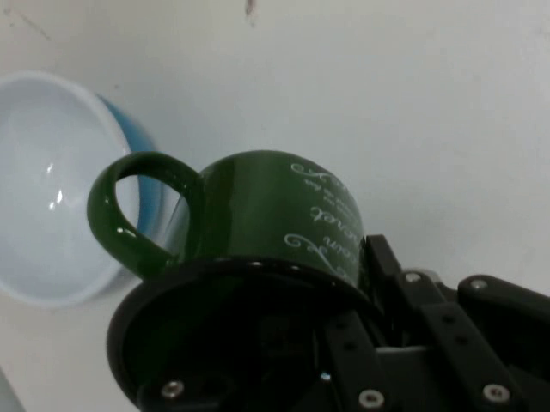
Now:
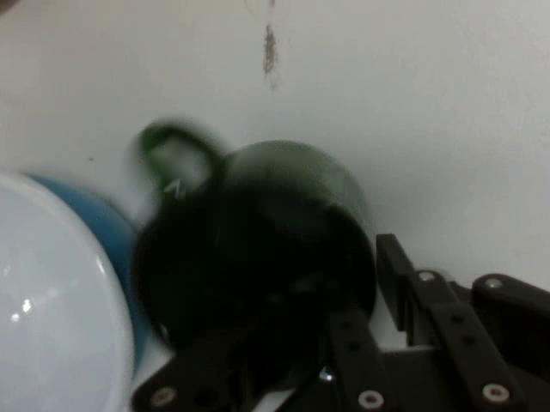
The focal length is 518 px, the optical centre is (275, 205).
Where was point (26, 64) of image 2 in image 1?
[71, 13]
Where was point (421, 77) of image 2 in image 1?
[359, 15]
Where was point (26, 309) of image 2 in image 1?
[59, 200]
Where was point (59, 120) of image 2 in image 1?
[93, 55]
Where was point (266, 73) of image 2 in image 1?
[247, 15]
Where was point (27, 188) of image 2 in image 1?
[68, 82]
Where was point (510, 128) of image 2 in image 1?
[423, 51]
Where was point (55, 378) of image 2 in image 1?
[79, 253]
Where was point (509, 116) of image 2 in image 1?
[422, 42]
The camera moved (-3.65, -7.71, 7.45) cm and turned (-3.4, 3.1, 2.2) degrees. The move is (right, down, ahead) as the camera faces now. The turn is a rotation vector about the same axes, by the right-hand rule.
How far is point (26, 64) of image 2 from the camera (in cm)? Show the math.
Same point in image 1: (71, 13)
Lens distortion: small
With the camera's turn undone = (71, 13) rotated by (3.4, -3.1, -2.2) degrees = (24, -19)
Disparity in y = -19 - 64 = -83 px
Pixels from centre = -19 - 205 = -224 px
Depth = (focal length × move down - pixels from centre × move ahead) / disparity = (518 × (-7.71) - (-224) × 7.45) / (-83) = (-3993.78 - (-1668.8)) / (-83) = -2324.98 / (-83) = 28.0 cm
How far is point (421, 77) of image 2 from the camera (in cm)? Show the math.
Same point in image 1: (359, 15)
Lens distortion: small
With the camera's turn undone = (359, 15) rotated by (3.4, -3.1, -2.2) degrees = (324, -22)
Disparity in y = -22 - 77 = -99 px
Pixels from centre = -22 - 205 = -227 px
Depth = (focal length × move down - pixels from centre × move ahead) / disparity = (518 × (-7.71) - (-227) × 7.45) / (-99) = (-3993.78 - (-1691.15)) / (-99) = -2302.63 / (-99) = 23.3 cm
